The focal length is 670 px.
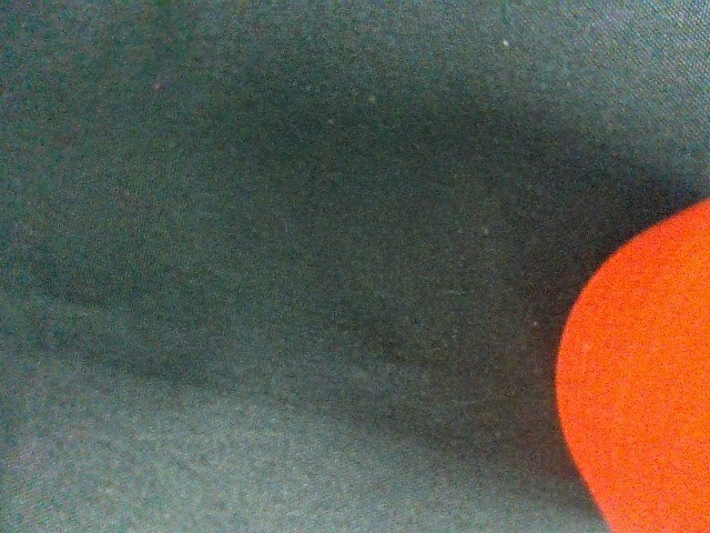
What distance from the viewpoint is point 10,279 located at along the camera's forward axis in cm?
12.1

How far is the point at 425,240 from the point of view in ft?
0.391

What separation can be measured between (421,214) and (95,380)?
0.212 feet

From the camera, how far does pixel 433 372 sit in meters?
0.119

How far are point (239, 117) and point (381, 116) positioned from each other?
2.5 centimetres

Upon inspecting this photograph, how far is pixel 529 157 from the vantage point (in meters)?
0.119

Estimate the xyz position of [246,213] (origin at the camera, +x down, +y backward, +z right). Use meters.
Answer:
(-0.010, -0.120, -0.019)

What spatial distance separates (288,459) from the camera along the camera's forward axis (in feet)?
0.392

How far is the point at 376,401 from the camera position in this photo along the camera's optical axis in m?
0.119

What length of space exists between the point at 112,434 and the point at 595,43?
10.9 centimetres

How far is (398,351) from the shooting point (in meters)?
0.119

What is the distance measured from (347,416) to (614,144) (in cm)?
6.7

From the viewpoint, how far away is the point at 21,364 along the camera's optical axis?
121 millimetres

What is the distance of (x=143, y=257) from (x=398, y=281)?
0.149 ft

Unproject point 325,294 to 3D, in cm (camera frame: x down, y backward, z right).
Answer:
(0.5, -12.0, -0.5)

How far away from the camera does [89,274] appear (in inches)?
4.73

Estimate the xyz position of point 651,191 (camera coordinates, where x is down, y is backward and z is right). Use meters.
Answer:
(-0.013, -0.119, 0.051)
